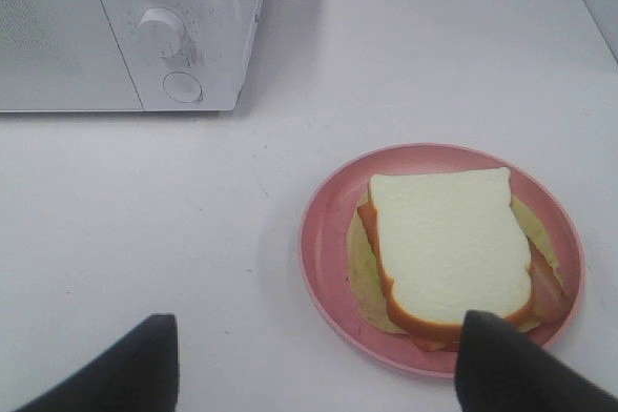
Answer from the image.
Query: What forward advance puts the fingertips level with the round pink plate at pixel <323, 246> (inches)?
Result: approximately 11.1 inches
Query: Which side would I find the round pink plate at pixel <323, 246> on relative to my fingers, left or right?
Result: right
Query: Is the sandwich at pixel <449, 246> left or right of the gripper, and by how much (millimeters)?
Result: 98 millimeters right
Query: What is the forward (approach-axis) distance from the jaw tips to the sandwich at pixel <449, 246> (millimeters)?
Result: approximately 234 millimeters
